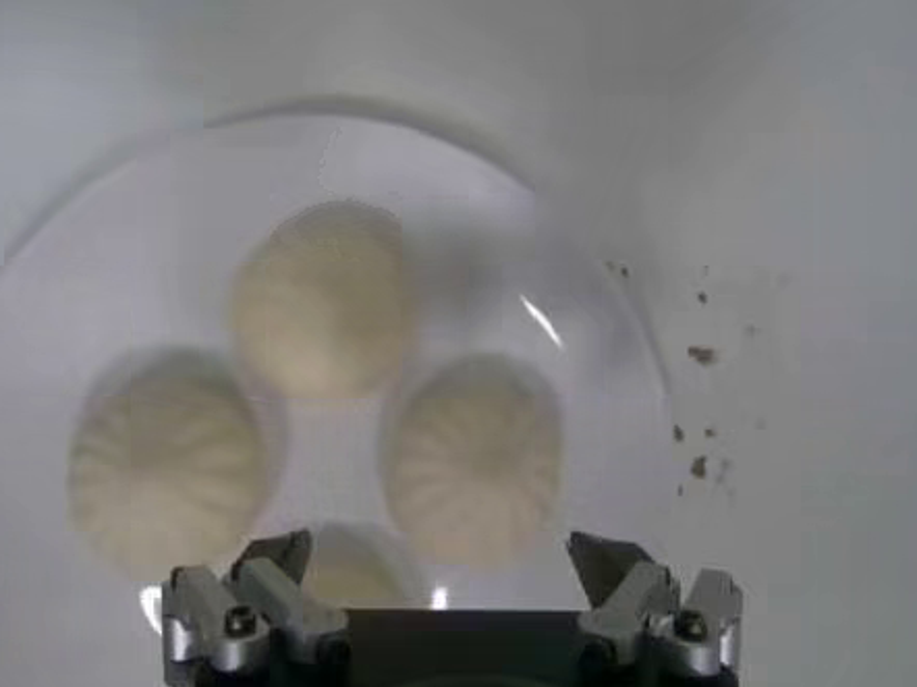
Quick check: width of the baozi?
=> 8.1 centimeters.
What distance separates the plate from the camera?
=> 27.6 centimeters.
